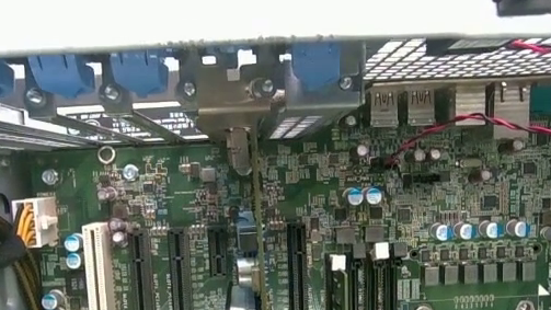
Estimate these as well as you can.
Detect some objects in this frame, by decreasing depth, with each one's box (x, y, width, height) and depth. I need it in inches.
1. black memory slot: [207, 226, 21, 51]; 8.8 in
2. blue capacitor: [429, 222, 23, 20]; 8.7 in
3. blue capacitor: [66, 253, 16, 16]; 8.6 in
4. blue capacitor: [64, 233, 19, 20]; 8.6 in
5. white power connector: [12, 196, 47, 53]; 8.1 in
6. blue plastic latch: [291, 43, 50, 49]; 4.0 in
7. blue plastic latch: [111, 50, 58, 47]; 4.0 in
8. blue plastic latch: [28, 55, 67, 44]; 4.0 in

